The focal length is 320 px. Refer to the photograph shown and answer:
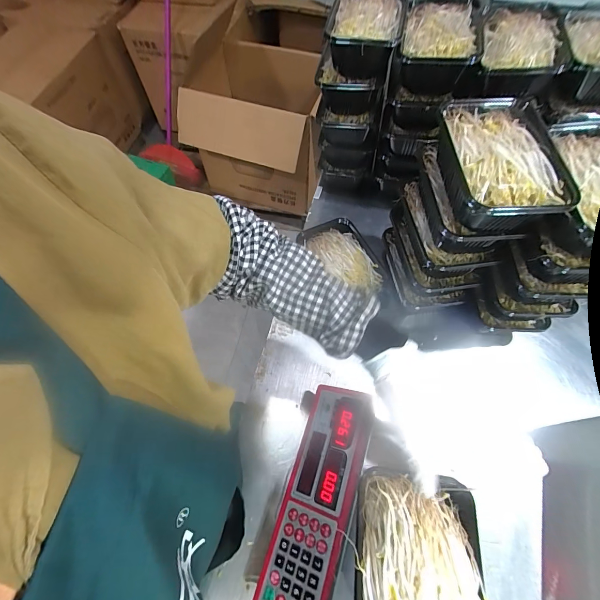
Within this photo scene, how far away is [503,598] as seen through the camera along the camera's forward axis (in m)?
0.364

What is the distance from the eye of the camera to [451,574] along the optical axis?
0.301 meters

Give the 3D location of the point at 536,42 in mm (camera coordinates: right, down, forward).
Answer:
(346, -377, 483)

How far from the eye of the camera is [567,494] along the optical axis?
1.377 feet

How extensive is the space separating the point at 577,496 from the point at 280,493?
39.0cm

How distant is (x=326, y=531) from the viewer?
41.7cm

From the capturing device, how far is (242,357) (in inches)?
60.41

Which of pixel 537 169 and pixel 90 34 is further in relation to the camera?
pixel 90 34

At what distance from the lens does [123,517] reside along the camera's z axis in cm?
16.4

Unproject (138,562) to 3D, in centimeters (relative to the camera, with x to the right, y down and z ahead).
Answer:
(-8.8, 14.3, 17.3)

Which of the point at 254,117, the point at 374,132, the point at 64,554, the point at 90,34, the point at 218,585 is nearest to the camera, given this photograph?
the point at 64,554

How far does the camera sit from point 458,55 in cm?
47.9

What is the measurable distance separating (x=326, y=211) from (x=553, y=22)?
47.1 centimetres

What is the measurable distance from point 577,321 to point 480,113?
0.461m

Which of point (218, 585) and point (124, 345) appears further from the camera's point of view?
point (218, 585)

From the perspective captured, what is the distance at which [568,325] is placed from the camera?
24.66 inches

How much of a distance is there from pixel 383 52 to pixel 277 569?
2.487ft

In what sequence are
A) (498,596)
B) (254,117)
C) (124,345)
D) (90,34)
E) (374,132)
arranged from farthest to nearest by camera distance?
(90,34)
(254,117)
(374,132)
(498,596)
(124,345)

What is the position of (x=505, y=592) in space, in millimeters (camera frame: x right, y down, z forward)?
(230, 330, 365)

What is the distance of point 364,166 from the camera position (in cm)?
71.3

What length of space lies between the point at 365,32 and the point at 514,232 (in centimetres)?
38.6

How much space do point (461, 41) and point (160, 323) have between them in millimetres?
596

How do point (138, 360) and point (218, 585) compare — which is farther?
point (218, 585)
